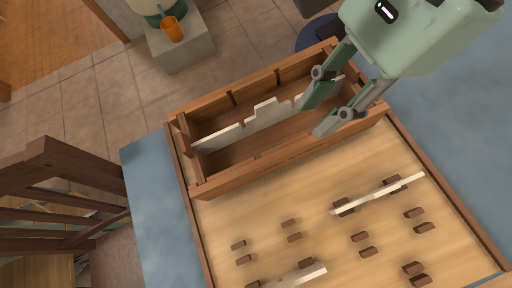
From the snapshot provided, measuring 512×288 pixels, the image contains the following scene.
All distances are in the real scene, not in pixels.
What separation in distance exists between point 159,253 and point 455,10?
1.466 feet

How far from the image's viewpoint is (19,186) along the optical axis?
389 millimetres

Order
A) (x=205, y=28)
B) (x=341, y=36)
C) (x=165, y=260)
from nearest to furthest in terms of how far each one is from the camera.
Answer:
(x=165, y=260) < (x=341, y=36) < (x=205, y=28)

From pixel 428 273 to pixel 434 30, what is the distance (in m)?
0.32

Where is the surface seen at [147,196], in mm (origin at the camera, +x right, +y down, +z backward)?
(-205, 99, -398)

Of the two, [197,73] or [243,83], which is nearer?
[243,83]

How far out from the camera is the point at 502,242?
0.29 meters

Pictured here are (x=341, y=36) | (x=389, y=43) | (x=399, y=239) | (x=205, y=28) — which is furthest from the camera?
(x=205, y=28)

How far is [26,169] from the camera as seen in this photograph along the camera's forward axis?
34.8cm

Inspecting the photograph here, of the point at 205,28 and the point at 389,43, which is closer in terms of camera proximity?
the point at 389,43

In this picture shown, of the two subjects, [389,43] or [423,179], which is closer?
[389,43]

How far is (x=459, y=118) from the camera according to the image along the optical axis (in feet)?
1.15

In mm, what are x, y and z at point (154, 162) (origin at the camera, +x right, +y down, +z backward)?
(-201, 37, -419)

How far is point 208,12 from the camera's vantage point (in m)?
1.69

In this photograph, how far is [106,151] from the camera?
1415 millimetres

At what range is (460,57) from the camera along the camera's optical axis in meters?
0.39

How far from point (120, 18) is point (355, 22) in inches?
77.25

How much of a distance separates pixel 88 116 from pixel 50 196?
1.38m

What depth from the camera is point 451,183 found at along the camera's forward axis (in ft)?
1.06

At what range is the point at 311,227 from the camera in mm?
324

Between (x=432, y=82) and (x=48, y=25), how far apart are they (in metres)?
2.95

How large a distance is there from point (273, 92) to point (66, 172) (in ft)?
1.30

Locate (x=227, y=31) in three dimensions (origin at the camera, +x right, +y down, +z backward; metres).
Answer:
(-0.214, -0.843, -1.585)
